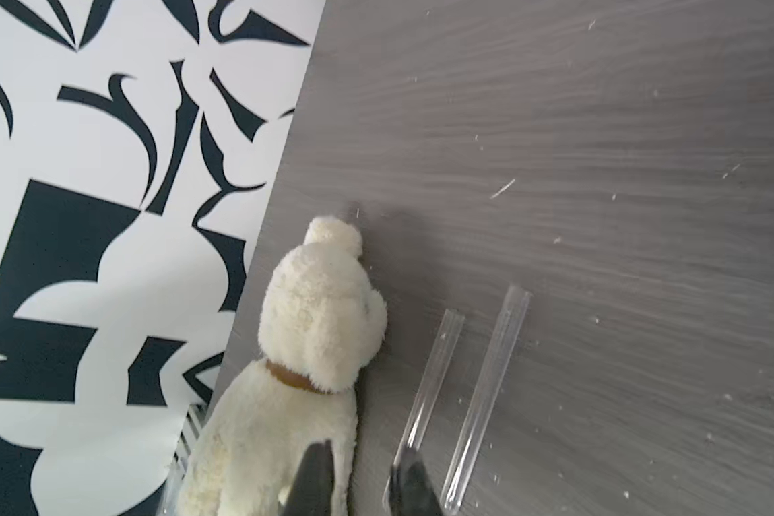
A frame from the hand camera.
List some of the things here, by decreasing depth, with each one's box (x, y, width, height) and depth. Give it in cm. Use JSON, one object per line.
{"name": "clear plastic strip", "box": [383, 309, 82, 198], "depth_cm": 35.6}
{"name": "clear plastic strip", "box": [443, 285, 88, 230], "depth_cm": 31.6}

